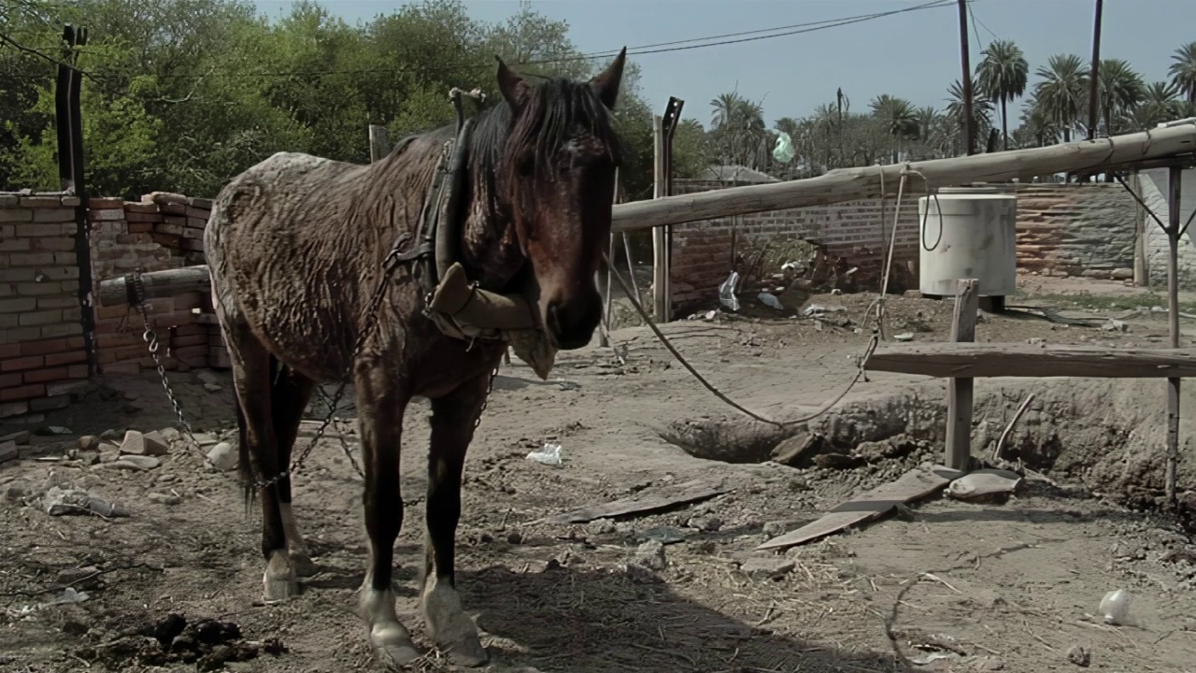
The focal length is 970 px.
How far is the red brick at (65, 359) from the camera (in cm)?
735.2
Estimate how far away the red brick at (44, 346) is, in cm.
720.3
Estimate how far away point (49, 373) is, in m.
7.234
